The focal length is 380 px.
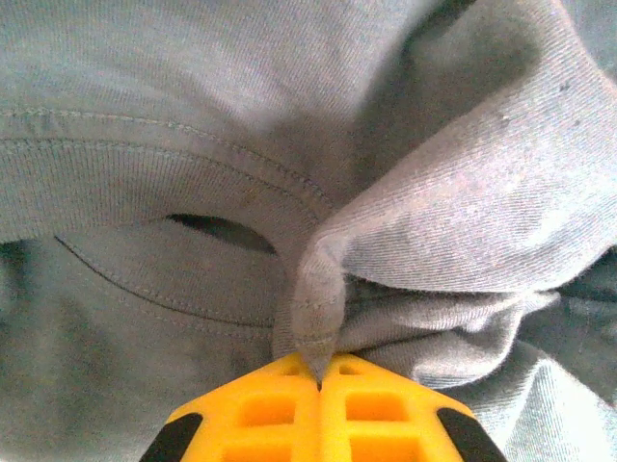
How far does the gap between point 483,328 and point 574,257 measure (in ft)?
0.079

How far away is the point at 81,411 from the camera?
0.113 metres

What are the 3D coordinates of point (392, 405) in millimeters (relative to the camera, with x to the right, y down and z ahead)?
(15, 33, 70)

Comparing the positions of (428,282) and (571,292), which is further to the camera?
(571,292)

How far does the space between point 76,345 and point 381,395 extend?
0.095m

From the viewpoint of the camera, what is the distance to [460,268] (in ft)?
0.253

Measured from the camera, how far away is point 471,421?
0.060m

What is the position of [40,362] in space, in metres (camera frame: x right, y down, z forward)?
(-0.080, 0.039, 0.110)

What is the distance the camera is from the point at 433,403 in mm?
66

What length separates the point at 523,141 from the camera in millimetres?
66

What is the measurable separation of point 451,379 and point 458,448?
3.0cm

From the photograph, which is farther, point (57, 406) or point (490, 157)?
point (57, 406)

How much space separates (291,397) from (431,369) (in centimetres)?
3.1

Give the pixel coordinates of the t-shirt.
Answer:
(241, 144)

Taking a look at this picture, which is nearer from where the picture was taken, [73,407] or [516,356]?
[516,356]

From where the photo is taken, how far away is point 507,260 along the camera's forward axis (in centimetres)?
7.7

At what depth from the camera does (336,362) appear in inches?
3.29

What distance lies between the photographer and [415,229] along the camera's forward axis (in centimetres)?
7.3
